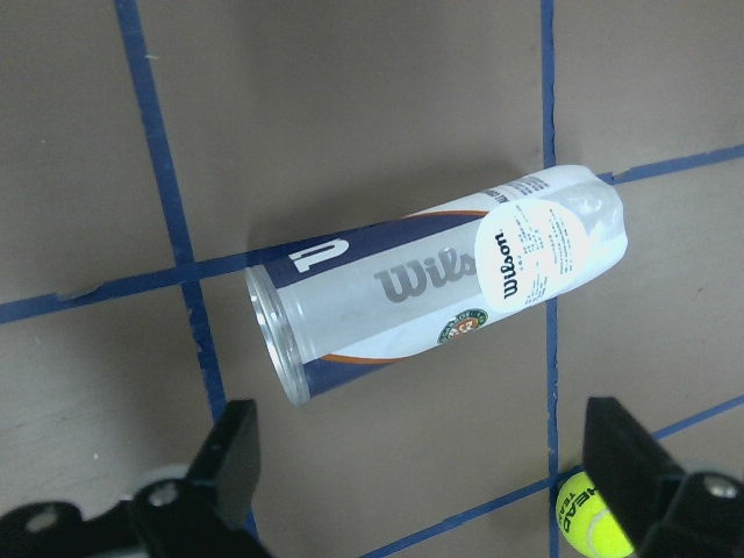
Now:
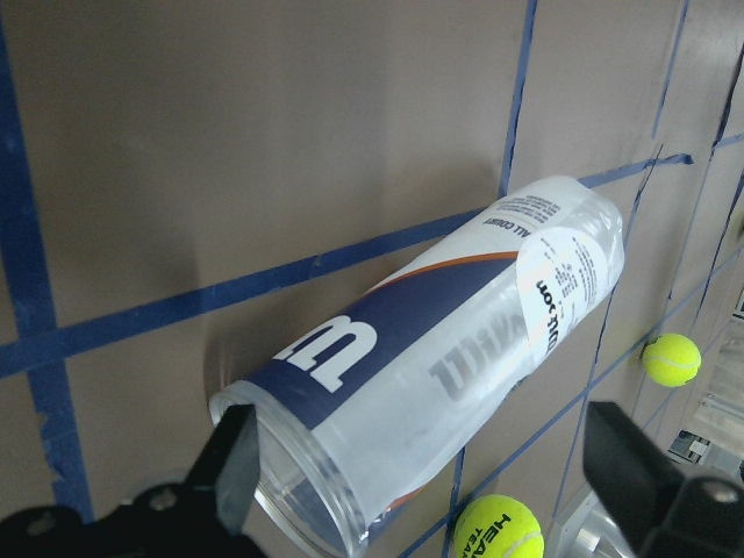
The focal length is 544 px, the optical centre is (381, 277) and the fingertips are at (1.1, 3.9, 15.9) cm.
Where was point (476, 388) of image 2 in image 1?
[415, 299]
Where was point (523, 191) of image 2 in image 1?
[534, 173]
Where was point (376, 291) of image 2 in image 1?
[369, 225]
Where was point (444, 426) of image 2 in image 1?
[379, 316]
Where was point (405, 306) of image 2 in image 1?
[378, 234]
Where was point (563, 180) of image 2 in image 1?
[572, 167]
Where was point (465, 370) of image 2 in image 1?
[406, 282]
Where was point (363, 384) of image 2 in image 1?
[322, 271]
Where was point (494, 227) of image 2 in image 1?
[483, 195]
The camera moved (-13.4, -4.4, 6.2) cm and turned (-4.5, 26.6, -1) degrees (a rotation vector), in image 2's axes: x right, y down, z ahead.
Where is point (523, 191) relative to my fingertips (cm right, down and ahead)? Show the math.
Same point in image 1: (534, 173)
Lens distortion: small
With the camera's turn undone = (534, 173) rotated by (4.5, -26.6, 1) degrees = (279, 130)
Shift in x = 279 - 523 = -244 px
Pixels from centre = 279 - 381 = -102 px
Depth = (focal length · move right - pixels from centre · move ahead) / shift = (544 · (-13.4) - (-102) · 6.2) / (-244) = (-7289.6 - (-632.4)) / (-244) = -6657.2 / (-244) = 27.3 cm
Right of the camera = (x - centre x) · depth / focal length = (523 - 381) · 27.3 / 544 = 7.1 cm
Down from the camera = (y - centre y) · depth / focal length = (191 - 277) · 27.3 / 544 = -4.3 cm
Offset = (right, down, depth) - fingertips = (7.1, -4.3, 27.3) - (1.1, 3.9, 15.9) = (6.0, -8.2, 11.4) cm
Would the fingertips close on that exact spot? no
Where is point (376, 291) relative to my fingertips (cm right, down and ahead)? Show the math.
Same point in image 1: (369, 225)
Lens distortion: small
With the camera's turn undone = (369, 225) rotated by (4.5, -26.6, 1) degrees = (93, 168)
Shift in x = 93 - 376 = -283 px
Pixels from centre = 93 - 381 = -288 px
Depth = (focal length · move right - pixels from centre · move ahead) / shift = (544 · (-13.4) - (-288) · 6.2) / (-283) = (-7289.6 - (-1785.6)) / (-283) = -5504 / (-283) = 19.4 cm
Right of the camera = (x - centre x) · depth / focal length = (376 - 381) · 19.4 / 544 = -0.2 cm
Down from the camera = (y - centre y) · depth / focal length = (291 - 277) · 19.4 / 544 = 0.5 cm
Offset = (right, down, depth) - fingertips = (-0.2, 0.5, 19.4) - (1.1, 3.9, 15.9) = (-1.3, -3.4, 3.5) cm
Would the fingertips close on that exact spot? no
